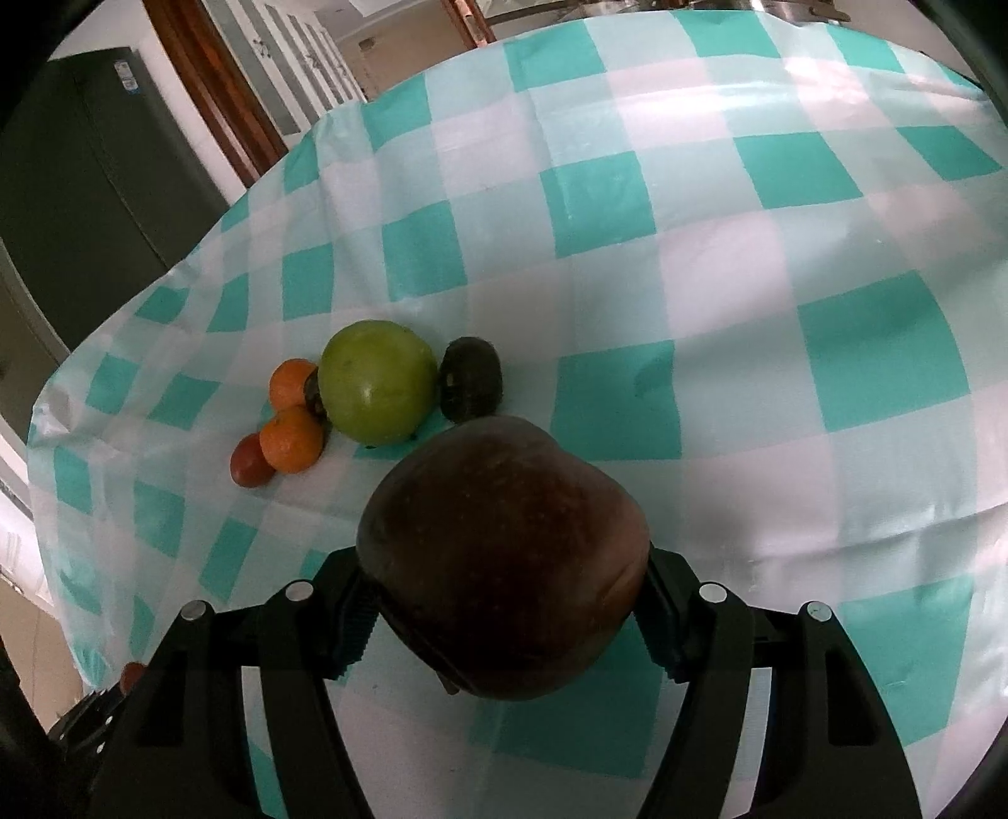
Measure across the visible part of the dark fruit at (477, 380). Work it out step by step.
True size ≈ 2.9 cm
Edge pixels: (439, 380), (503, 380)
Size in pixels = 503 − 439 = 64 px
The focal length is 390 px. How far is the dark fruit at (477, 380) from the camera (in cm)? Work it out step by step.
Depth = focal length × true size / size in pixels = 390 × 2.9 / 64 = 17.7 cm
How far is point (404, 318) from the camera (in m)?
0.234
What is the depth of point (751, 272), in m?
0.139
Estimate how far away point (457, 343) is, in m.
0.180
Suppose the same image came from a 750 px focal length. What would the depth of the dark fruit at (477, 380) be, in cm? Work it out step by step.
Depth = focal length × true size / size in pixels = 750 × 2.9 / 64 = 34.0 cm
